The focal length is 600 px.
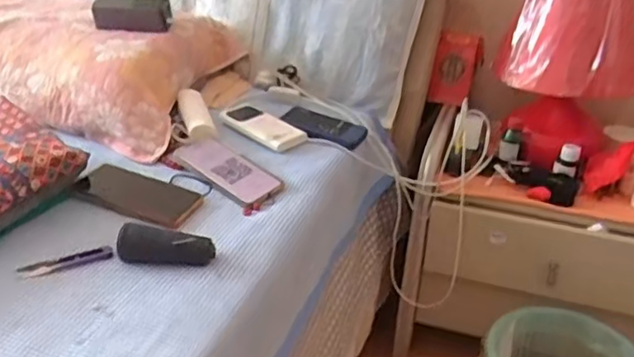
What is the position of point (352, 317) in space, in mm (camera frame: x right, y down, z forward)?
(59, 234, 1002)

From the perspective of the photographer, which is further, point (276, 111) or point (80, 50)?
point (276, 111)

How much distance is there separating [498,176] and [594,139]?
0.218m

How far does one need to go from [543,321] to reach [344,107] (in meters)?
0.506

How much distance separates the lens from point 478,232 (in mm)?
1042

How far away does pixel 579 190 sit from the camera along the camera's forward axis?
3.514 ft

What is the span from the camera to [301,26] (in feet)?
3.737

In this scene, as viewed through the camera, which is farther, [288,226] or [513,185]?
[513,185]

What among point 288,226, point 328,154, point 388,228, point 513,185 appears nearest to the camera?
point 288,226

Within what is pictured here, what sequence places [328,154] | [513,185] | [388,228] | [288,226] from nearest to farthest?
[288,226] < [328,154] < [513,185] < [388,228]

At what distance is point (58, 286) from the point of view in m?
0.639

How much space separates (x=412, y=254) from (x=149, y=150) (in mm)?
515

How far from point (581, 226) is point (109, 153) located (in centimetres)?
76.9

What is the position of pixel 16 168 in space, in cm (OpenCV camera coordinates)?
(-35.5, -1.2, 70.6)

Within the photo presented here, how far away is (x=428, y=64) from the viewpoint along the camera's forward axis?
1264mm

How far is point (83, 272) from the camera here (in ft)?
2.186

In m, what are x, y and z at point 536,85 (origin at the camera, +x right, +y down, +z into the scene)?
(0.387, -0.165, 1.053)

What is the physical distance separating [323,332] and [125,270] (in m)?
0.323

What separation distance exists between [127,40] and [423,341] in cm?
81.0

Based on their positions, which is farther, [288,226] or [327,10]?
[327,10]

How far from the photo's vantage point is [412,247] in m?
1.114

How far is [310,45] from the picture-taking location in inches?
45.16

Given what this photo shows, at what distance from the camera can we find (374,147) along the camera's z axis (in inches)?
40.03
